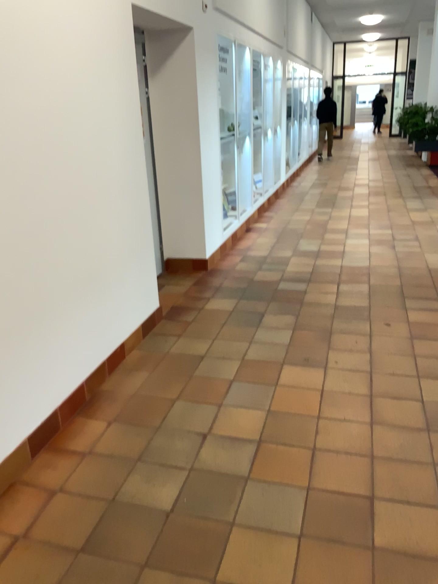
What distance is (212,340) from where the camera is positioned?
330cm

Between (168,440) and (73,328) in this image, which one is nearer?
(168,440)

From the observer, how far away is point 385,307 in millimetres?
3635

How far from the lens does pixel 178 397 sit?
2660mm

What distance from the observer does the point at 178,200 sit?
459 cm

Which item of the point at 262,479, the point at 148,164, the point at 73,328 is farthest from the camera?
the point at 148,164

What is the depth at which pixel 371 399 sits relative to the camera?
255 centimetres

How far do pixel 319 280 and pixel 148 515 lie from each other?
2.82 metres

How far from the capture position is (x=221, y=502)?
1.93m

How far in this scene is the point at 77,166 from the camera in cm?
249

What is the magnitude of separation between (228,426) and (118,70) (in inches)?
83.1

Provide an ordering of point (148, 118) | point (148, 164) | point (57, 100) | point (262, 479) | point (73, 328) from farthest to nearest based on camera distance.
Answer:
point (148, 118) → point (148, 164) → point (73, 328) → point (57, 100) → point (262, 479)

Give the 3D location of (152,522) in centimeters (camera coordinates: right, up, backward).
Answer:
(-25, -90, -185)

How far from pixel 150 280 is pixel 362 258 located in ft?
7.52

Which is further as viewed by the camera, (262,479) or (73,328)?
(73,328)

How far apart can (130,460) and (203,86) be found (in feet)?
10.6

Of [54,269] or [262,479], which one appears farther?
[54,269]

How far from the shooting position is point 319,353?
305 centimetres

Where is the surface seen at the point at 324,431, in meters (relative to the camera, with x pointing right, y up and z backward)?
(0.50, -0.69, -2.33)

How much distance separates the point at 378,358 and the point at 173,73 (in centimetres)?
291

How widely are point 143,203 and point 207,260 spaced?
1.55m

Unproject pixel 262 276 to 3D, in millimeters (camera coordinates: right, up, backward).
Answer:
(406, 88, -4473)

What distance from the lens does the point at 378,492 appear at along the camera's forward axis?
1.95 m
